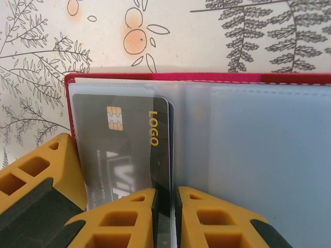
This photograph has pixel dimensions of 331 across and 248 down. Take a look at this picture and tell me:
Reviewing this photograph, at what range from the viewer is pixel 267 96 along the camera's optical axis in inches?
2.72

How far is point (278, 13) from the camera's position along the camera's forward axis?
0.216 ft

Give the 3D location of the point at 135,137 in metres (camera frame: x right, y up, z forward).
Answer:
(-0.014, -0.006, 0.093)

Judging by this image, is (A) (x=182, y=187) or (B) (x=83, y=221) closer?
(B) (x=83, y=221)

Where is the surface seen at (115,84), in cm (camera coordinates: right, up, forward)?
(-2.3, 1.8, 9.1)

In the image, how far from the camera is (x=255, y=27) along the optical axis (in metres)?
0.070

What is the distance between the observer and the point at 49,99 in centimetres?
13.1

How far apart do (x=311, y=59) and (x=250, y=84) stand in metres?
0.019

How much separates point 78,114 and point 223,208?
7.9 centimetres

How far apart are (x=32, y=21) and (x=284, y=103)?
5.61 inches

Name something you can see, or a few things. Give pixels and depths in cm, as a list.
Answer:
- dark card [125,140]: 9.5 cm
- card holder [259,156]: 7.4 cm

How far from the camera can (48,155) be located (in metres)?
0.098

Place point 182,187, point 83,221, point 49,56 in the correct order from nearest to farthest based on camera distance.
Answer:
point 83,221 → point 182,187 → point 49,56

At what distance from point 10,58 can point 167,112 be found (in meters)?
0.130

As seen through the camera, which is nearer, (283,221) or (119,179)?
(283,221)

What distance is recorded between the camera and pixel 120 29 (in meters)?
0.095

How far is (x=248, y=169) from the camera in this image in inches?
3.04

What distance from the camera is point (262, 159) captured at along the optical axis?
74 millimetres
